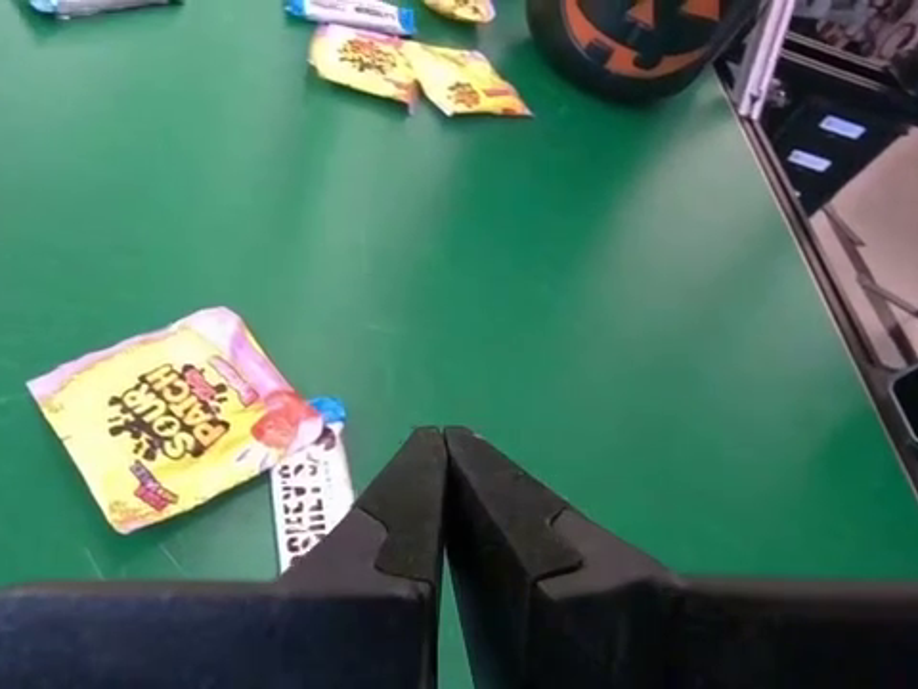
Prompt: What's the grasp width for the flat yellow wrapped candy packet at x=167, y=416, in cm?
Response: ~7.7 cm

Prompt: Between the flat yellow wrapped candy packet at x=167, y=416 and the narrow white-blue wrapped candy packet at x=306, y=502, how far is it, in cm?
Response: ~5.8 cm

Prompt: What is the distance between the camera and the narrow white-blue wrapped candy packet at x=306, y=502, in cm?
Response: ~21.7 cm

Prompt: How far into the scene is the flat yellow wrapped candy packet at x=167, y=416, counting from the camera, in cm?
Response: ~21.8 cm

